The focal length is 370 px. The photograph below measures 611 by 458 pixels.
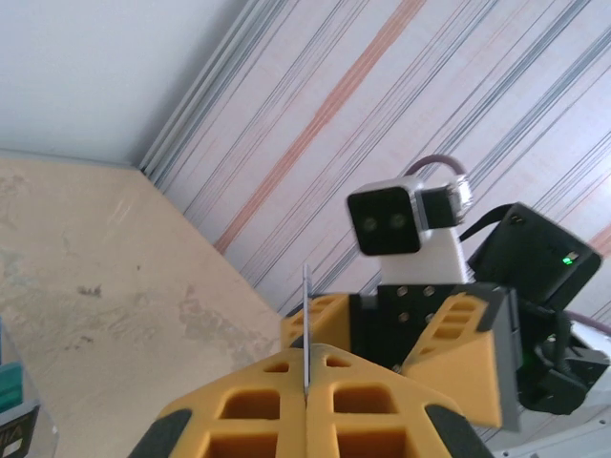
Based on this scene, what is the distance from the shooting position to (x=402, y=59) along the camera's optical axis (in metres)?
0.692

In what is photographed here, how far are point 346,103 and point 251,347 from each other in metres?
0.487

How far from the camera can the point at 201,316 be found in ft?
1.853

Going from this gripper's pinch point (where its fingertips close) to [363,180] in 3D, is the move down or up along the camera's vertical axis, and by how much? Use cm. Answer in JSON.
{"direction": "up", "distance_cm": 12.4}

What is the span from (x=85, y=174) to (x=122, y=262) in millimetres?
225

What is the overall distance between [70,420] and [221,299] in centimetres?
31.8

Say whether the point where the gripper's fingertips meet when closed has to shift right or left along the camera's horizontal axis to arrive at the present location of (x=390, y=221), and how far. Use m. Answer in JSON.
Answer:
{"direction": "right", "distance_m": 0.050}

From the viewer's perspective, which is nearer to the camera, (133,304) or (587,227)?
(133,304)

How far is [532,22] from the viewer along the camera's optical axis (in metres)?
0.622

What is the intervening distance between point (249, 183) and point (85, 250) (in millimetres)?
374

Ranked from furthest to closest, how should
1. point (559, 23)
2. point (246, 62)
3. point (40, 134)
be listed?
point (246, 62) > point (40, 134) > point (559, 23)

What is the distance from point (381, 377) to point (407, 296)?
0.481 feet

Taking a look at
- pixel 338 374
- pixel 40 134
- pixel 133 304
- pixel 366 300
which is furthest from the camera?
pixel 40 134

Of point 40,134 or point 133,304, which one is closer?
point 133,304

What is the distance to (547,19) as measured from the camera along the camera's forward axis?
0.615 m

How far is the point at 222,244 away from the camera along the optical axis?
2.744 ft

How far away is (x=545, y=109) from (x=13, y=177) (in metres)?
0.845

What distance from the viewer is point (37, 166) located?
58.2cm

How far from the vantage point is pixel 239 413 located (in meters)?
0.072

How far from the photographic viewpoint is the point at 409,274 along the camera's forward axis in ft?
0.711

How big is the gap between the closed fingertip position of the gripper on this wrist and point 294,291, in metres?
0.703

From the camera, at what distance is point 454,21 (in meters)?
0.659

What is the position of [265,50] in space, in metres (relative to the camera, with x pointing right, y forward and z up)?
(-0.075, 0.775, 0.369)

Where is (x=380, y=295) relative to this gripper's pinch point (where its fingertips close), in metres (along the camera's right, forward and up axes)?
(0.046, 0.129, -0.007)

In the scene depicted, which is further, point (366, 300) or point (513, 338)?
point (366, 300)

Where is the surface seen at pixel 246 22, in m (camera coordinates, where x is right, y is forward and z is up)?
(-0.114, 0.770, 0.425)

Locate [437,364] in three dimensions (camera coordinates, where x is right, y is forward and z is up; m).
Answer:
(0.049, 0.133, -0.049)
